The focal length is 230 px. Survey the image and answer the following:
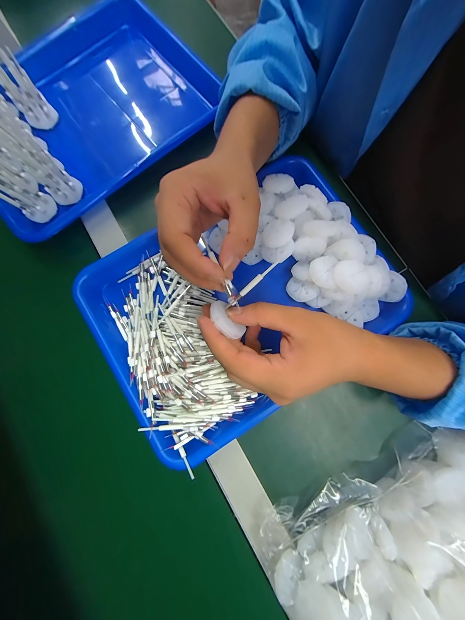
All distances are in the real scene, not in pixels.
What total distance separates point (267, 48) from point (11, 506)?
983mm

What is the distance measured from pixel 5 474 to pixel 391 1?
1.036 meters

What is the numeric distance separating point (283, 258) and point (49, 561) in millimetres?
798

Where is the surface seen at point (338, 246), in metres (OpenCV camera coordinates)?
(0.121, -0.073, 0.254)

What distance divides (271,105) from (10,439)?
92.0cm

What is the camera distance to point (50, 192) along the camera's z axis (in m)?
0.289

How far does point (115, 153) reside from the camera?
0.330 meters

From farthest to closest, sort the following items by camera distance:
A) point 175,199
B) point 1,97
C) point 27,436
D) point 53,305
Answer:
point 53,305
point 27,436
point 1,97
point 175,199

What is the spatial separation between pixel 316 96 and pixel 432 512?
17.92 inches

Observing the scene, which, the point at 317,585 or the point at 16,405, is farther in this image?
the point at 16,405

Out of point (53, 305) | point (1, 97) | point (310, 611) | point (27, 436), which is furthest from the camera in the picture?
point (53, 305)

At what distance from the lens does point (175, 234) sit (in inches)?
6.39

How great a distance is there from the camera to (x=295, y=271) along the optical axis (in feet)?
0.882

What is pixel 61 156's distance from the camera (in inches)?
12.23

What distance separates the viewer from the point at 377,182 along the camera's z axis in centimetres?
26.7

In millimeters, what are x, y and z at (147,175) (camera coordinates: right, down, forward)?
(-116, -186, 313)

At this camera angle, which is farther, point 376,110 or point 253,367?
point 376,110

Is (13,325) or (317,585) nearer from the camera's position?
(317,585)

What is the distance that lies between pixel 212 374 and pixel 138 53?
50.3 cm

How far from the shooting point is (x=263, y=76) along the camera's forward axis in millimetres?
219

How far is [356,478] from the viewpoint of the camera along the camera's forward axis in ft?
0.791

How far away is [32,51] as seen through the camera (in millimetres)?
315

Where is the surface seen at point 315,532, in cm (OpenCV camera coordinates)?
(8.3, 22.1, 22.5)
